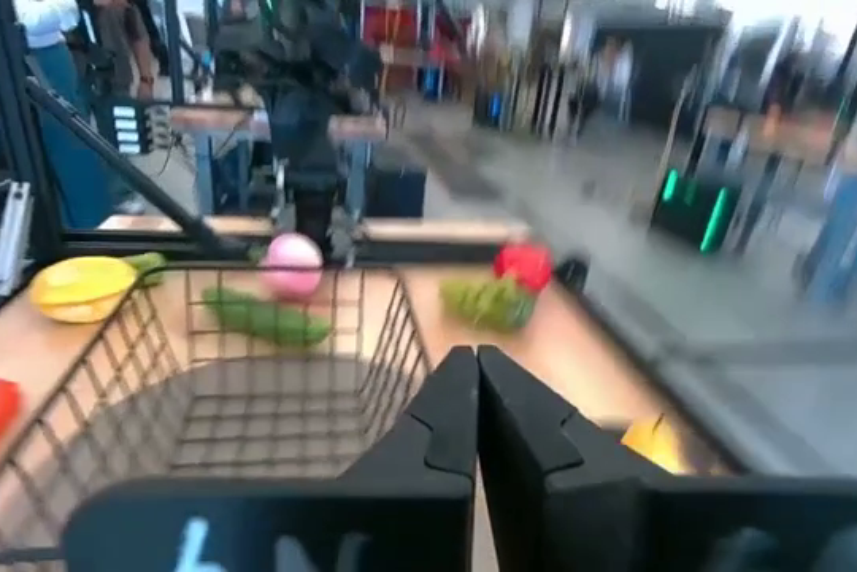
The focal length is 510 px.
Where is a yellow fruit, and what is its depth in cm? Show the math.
Pixel: (80, 286)
Edges: (82, 258), (82, 321)
Size in the image = 321 − 258 = 63 px
True size ≈ 7.2 cm
Distance = focal length × true size / size in the image = 510 × 7.2 / 63 = 58.3 cm
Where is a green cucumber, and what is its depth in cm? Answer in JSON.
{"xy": [249, 316], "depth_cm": 56.9}
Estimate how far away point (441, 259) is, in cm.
81.4
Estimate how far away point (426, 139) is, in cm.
564.5
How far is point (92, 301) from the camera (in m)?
0.562
